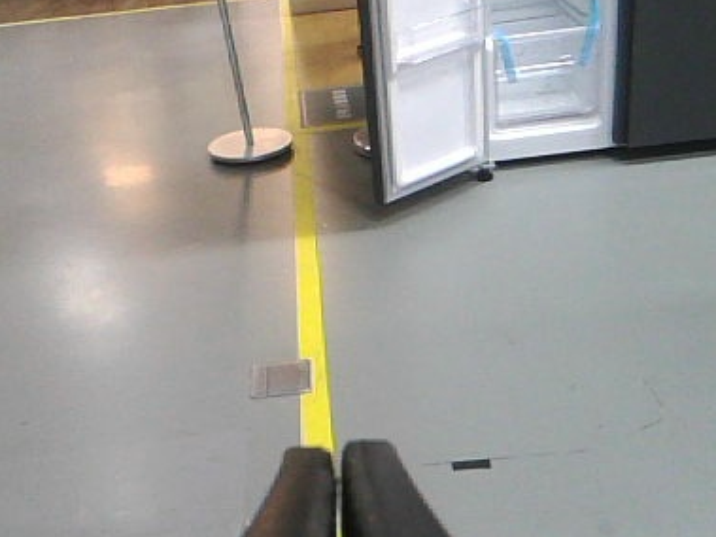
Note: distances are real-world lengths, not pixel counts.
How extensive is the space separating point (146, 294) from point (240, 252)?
0.264 meters

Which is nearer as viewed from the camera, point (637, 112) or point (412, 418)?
point (412, 418)

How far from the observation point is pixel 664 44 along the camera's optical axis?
7.822 ft

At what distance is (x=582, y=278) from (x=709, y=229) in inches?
14.07

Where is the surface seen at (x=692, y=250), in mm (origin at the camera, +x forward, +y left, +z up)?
(2034, -718, 38)

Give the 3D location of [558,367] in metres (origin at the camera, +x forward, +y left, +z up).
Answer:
(1.690, -0.360, -0.179)

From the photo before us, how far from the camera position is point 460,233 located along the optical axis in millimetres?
2233

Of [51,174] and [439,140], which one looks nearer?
[439,140]

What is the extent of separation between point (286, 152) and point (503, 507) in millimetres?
1702

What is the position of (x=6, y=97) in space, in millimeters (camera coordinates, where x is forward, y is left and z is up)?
(3848, 1455, 708)

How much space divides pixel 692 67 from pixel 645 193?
0.379m

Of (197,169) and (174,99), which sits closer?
(197,169)

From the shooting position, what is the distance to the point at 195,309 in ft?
6.688

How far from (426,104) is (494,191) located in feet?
0.996

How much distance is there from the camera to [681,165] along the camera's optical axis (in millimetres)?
2448

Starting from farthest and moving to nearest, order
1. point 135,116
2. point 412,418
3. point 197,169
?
point 135,116 → point 197,169 → point 412,418

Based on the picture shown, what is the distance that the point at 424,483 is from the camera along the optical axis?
1.447 m

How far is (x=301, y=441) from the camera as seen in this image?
157.4cm

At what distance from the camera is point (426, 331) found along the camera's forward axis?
1845 millimetres

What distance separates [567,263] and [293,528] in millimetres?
1999

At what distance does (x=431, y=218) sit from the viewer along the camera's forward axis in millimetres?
2318

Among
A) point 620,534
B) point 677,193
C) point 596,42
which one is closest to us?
point 620,534

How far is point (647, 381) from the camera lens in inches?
64.05
